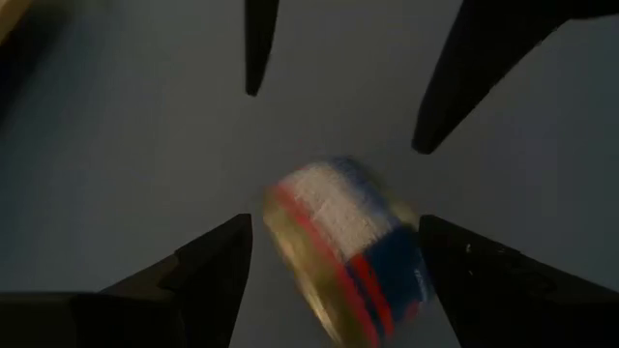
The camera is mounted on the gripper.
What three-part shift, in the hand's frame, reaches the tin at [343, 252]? 0.001 metres to the right, 0.004 metres down, 0.007 metres back
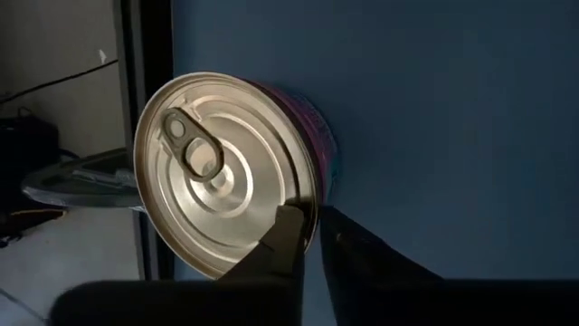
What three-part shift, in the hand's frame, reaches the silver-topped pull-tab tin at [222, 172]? 0.038 metres to the left, 0.013 metres up, 0.012 metres forward
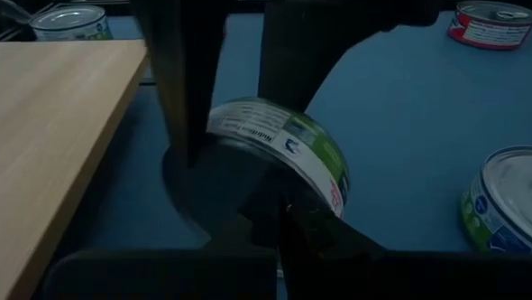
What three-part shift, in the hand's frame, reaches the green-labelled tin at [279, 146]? 0.001 metres to the left, 0.018 metres up, 0.000 metres back
